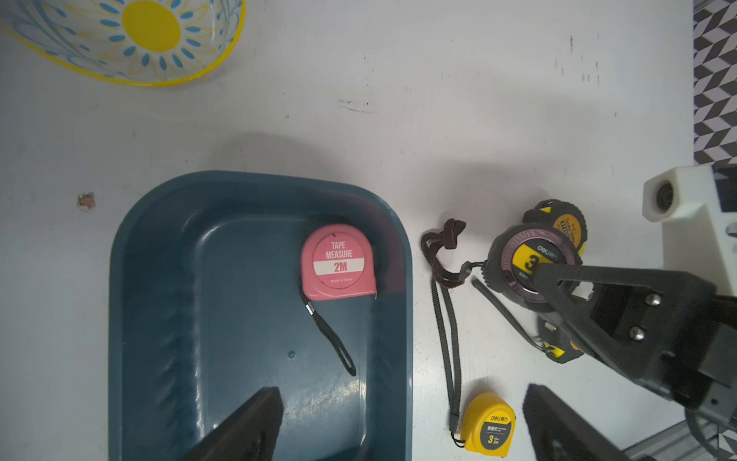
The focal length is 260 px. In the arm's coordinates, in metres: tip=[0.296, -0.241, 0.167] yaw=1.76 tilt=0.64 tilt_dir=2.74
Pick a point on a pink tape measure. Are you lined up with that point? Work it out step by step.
Pink tape measure: pixel (336, 250)
Where the gripper would land, going straight down: (323, 310)
Offset right in the picture ≈ 0.006 m
Offset up in the picture ≈ 0.051 m
Picture right, in the arm's axes = (cos(yaw), sin(yaw)) = (cos(1.76), sin(1.76)) = (-0.188, 0.982)
Picture up, in the arm's axes = (-sin(yaw), cos(yaw)) = (-0.982, -0.188)
Move = offset right × picture right + offset up × picture up = 0.006 × (-0.188, 0.982) + 0.051 × (-0.982, -0.188) = (-0.051, -0.004) m
New position = tip + move = (0.296, -0.241) + (-0.051, -0.004) = (0.245, -0.245) m
Distance to move = √((-0.051)² + (-0.004)²) = 0.051 m
Lined up (within 0.02 m)? 0.051 ≥ 0.02, so no
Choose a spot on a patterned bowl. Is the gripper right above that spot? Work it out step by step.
Patterned bowl: pixel (129, 42)
Where the gripper would land, going straight down: (323, 310)
Offset right in the picture ≈ -0.132 m
Offset up in the picture ≈ 0.180 m
Picture right, in the arm's axes = (cos(yaw), sin(yaw)) = (cos(1.76), sin(1.76)) = (-0.188, 0.982)
Picture up, in the arm's axes = (-sin(yaw), cos(yaw)) = (-0.982, -0.188)
Move = offset right × picture right + offset up × picture up = -0.132 × (-0.188, 0.982) + 0.180 × (-0.982, -0.188) = (-0.152, -0.163) m
New position = tip + move = (0.296, -0.241) + (-0.152, -0.163) = (0.144, -0.404) m
Distance to move = √((-0.152)² + (-0.163)²) = 0.223 m
Lined up (within 0.02 m)? 0.223 ≥ 0.02, so no
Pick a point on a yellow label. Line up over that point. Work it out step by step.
Yellow label: pixel (566, 219)
Where the gripper would land, going straight down: (323, 310)
Offset right in the picture ≈ 0.268 m
Offset up in the picture ≈ 0.086 m
Picture right, in the arm's axes = (cos(yaw), sin(yaw)) = (cos(1.76), sin(1.76)) = (-0.188, 0.982)
Picture up, in the arm's axes = (-sin(yaw), cos(yaw)) = (-0.982, -0.188)
Move = offset right × picture right + offset up × picture up = 0.268 × (-0.188, 0.982) + 0.086 × (-0.982, -0.188) = (-0.135, 0.247) m
New position = tip + move = (0.296, -0.241) + (-0.135, 0.247) = (0.161, 0.006) m
Distance to move = √((-0.135)² + 0.247²) = 0.281 m
Lined up to begin with (within 0.02 m)? 0.281 ≥ 0.02, so no
